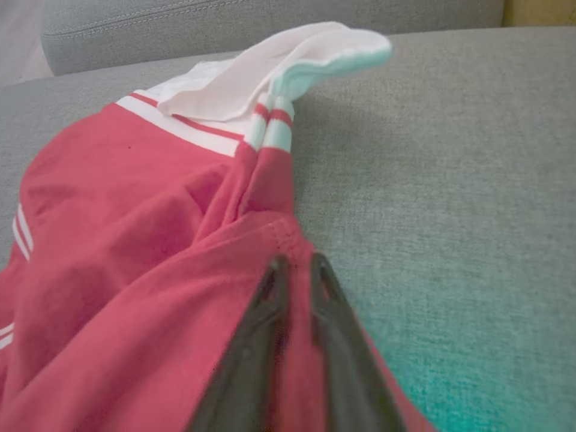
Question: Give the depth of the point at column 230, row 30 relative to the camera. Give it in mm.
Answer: Maybe 316 millimeters.

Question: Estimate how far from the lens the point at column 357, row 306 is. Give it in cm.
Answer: About 10.1 centimeters.

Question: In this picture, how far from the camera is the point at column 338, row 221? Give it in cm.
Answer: Maybe 11.8 centimeters.

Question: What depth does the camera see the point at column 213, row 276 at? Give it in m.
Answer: It's about 0.088 meters away.

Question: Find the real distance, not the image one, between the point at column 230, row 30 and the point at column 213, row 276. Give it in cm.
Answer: I get 31.1 centimeters.

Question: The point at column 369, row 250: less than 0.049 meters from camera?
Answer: No

